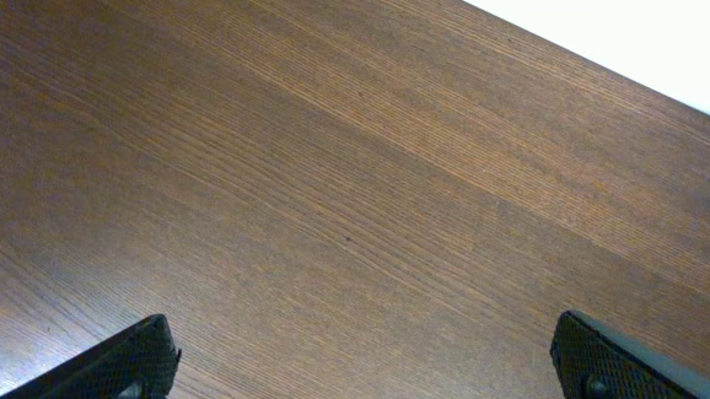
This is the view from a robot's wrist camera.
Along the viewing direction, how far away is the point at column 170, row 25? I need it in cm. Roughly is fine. Approximately 37 cm
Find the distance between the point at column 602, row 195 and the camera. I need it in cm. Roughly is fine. Approximately 34 cm
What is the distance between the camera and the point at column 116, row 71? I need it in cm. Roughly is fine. Approximately 37 cm
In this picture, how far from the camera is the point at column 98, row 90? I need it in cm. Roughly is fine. Approximately 37 cm
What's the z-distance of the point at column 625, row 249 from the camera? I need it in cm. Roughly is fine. Approximately 34 cm
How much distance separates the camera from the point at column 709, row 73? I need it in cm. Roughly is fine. Approximately 31 cm
